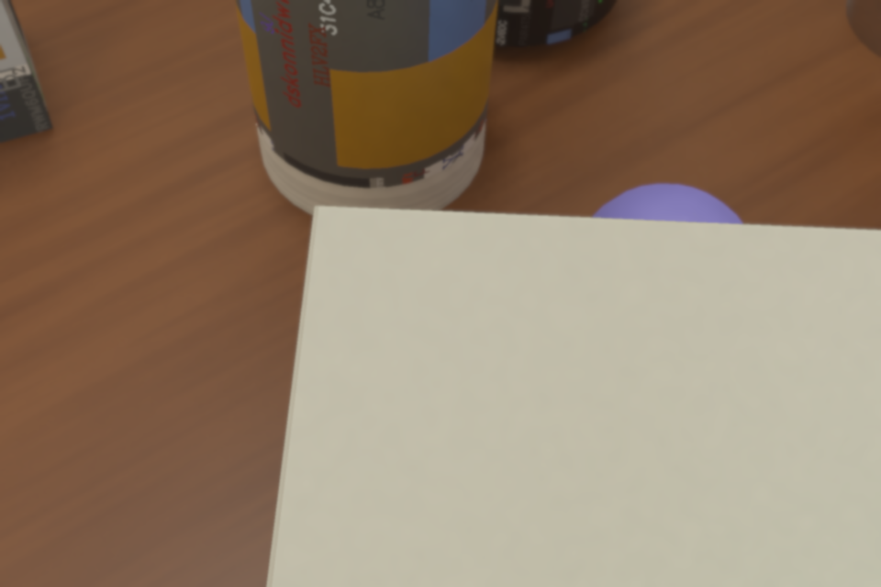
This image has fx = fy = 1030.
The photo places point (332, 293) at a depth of 16 centimeters.
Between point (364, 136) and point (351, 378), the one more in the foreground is point (351, 378).
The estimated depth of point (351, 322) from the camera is 15 centimeters.
